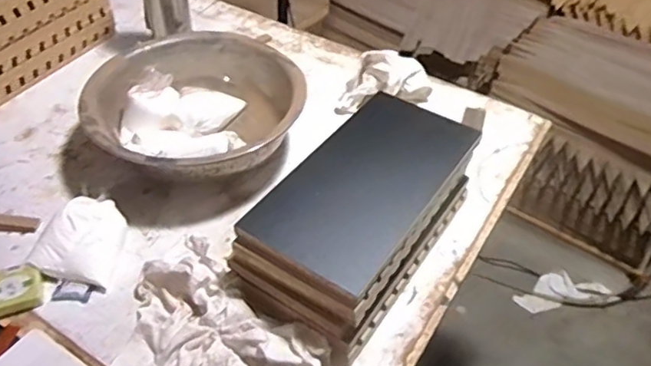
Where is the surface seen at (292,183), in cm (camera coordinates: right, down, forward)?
(-4.3, 0.1, 78.5)

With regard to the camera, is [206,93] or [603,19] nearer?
[206,93]

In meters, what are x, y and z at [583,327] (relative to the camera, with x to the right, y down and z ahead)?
(0.747, 0.417, 1.723)

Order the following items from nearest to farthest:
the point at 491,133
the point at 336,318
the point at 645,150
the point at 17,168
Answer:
1. the point at 336,318
2. the point at 17,168
3. the point at 491,133
4. the point at 645,150

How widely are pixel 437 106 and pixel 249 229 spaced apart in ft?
1.744

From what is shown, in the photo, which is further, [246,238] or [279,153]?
[279,153]

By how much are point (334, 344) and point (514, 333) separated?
3.793 feet

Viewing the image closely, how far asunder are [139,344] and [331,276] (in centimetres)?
26.2

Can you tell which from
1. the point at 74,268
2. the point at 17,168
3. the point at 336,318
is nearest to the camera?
the point at 336,318

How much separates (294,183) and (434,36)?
107.2cm

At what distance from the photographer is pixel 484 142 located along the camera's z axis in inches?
41.25

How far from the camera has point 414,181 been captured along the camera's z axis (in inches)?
31.00

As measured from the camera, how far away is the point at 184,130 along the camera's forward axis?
3.287 feet

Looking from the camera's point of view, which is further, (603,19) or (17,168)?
(603,19)

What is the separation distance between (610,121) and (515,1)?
0.553m

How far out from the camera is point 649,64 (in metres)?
1.690

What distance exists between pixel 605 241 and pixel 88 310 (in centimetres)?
142.6

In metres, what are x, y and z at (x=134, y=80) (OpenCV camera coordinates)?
(-0.332, -0.179, 1.013)

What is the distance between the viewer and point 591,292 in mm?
1759

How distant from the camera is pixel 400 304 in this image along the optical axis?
814 mm

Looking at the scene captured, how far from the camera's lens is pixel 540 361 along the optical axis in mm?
1670

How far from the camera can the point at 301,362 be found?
70.6 centimetres

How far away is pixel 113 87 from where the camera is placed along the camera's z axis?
3.255 ft
